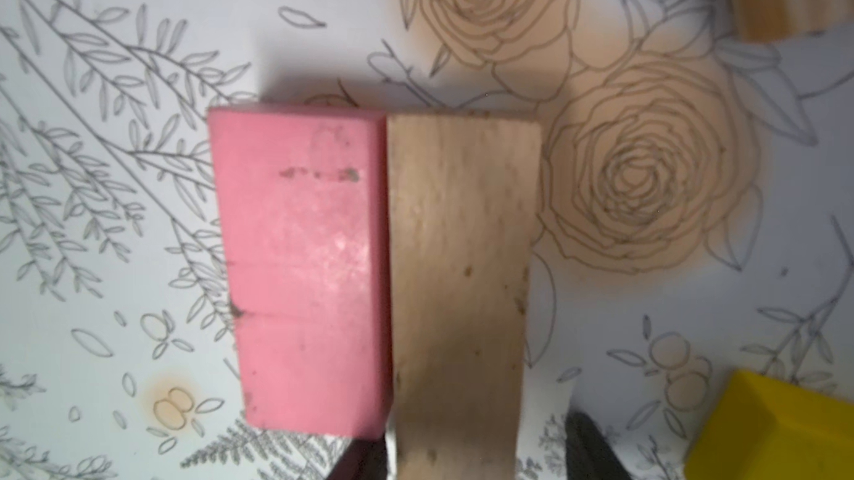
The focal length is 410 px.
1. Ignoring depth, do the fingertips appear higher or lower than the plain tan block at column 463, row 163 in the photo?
Lower.
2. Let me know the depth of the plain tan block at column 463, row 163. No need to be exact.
Approx. 7cm.
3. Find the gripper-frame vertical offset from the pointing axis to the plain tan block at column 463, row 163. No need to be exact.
Up by 6cm.
